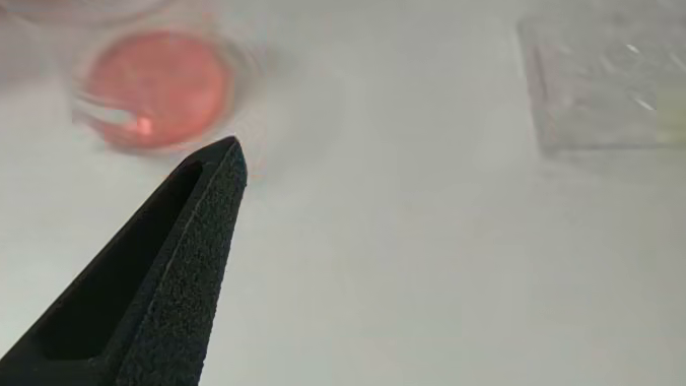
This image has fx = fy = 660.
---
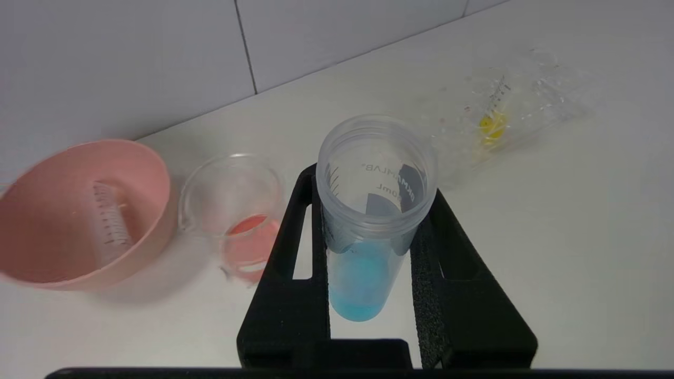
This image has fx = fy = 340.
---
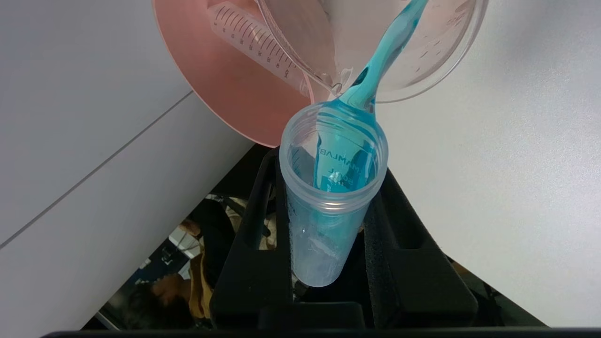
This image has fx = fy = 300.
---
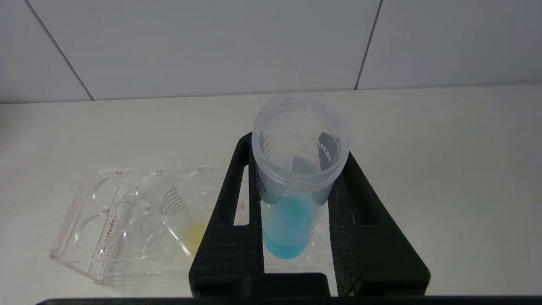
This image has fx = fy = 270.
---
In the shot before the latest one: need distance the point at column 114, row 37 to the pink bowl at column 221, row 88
roughly 111 mm
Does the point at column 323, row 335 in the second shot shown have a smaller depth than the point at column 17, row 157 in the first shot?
yes
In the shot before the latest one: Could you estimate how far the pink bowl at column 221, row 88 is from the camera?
roughly 286 mm
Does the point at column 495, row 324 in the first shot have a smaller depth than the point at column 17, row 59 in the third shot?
no
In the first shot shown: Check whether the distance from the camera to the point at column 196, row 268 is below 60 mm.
no
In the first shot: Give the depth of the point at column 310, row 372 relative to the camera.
roughly 308 mm
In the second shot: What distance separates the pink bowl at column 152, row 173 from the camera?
roughly 342 mm
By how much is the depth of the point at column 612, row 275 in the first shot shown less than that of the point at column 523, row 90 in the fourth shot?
106 mm
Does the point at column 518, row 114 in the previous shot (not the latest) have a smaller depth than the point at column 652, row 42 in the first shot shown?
yes
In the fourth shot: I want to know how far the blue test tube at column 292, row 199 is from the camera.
roughly 102 mm
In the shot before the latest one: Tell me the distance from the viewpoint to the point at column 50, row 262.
roughly 387 mm
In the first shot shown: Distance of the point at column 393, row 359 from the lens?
roughly 310 mm
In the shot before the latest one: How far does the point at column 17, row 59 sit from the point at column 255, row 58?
roughly 177 mm
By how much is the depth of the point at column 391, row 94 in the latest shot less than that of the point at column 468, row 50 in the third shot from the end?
120 mm
